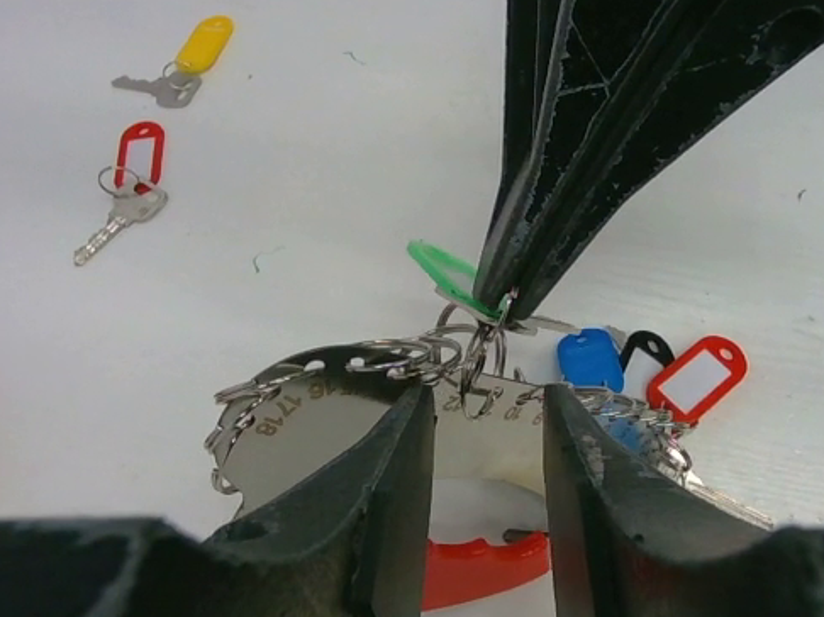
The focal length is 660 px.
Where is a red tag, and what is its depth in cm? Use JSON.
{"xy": [687, 389], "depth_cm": 25.4}
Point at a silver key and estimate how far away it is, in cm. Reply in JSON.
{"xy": [131, 211], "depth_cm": 32.1}
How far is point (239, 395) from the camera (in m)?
0.14
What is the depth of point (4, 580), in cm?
3.1
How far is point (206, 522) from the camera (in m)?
0.25
